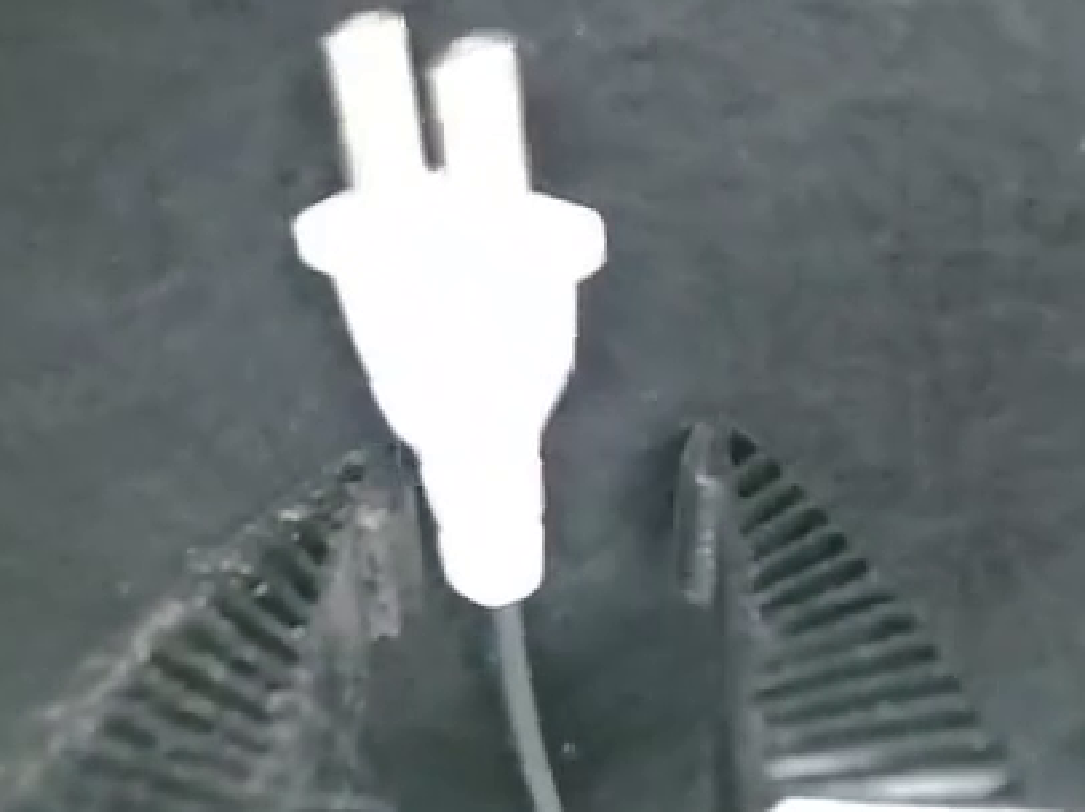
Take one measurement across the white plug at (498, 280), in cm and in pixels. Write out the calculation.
Real span: about 2.5 cm
Opposite edges: (354, 346), (604, 232)
Span in the image = sqrt((604 - 354)^2 + (346 - 232)^2) = 275 px
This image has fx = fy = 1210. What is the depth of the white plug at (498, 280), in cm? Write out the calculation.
Depth = focal length * real span / span in the image = 1210 * 2.5 / 275 = 11.0 cm
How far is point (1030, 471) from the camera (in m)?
0.125
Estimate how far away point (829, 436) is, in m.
0.121
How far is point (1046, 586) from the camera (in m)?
0.130
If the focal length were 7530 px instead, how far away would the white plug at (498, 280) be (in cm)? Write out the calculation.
Depth = focal length * real span / span in the image = 7530 * 2.5 / 275 = 68.5 cm
